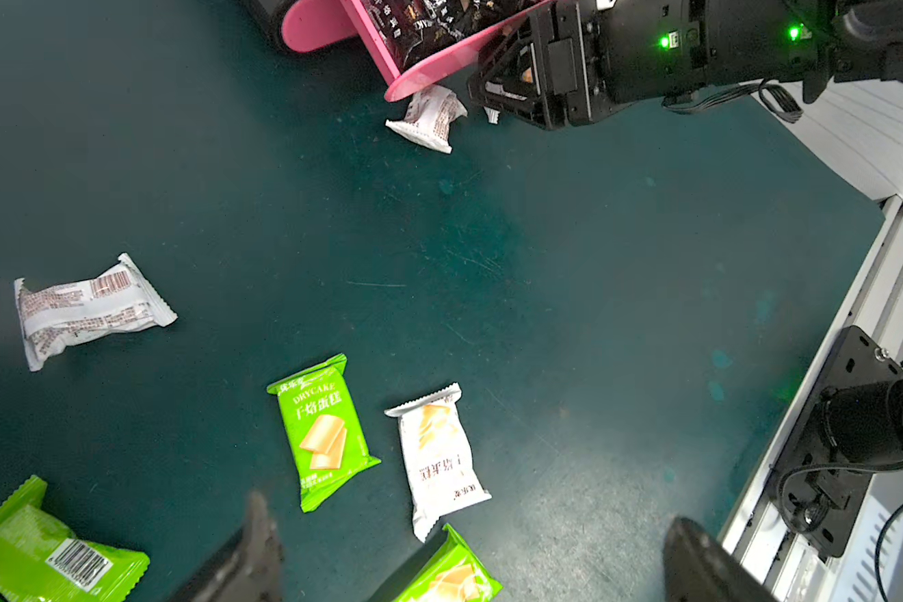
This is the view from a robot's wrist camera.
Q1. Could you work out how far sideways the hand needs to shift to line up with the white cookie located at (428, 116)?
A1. Something like 0.038 m to the left.

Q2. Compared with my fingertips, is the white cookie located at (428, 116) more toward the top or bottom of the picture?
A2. The white cookie located at (428, 116) is nearer the top of the picture than the fingertips.

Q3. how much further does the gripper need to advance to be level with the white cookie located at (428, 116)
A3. Something like 0.335 m.

